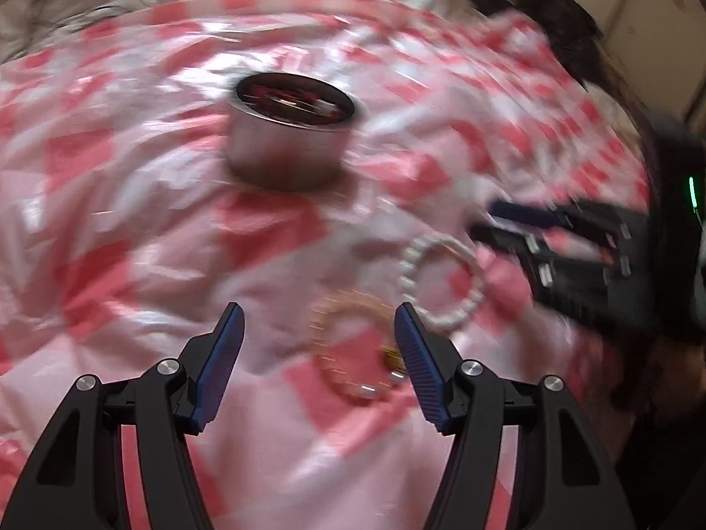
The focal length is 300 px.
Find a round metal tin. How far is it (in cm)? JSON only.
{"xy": [292, 132], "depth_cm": 16.5}
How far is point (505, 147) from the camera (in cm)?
27.7
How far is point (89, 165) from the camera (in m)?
0.152
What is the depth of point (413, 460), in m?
0.110
